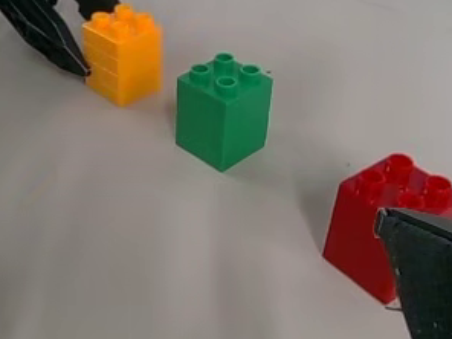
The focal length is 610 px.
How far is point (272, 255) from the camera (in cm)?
24.3
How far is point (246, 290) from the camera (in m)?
0.229
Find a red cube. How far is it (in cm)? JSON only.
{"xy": [393, 182], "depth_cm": 21.7}
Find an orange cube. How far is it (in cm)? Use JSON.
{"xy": [121, 38], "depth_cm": 30.8}
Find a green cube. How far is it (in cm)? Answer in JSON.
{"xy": [223, 95], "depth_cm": 26.4}
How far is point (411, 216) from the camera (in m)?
0.095
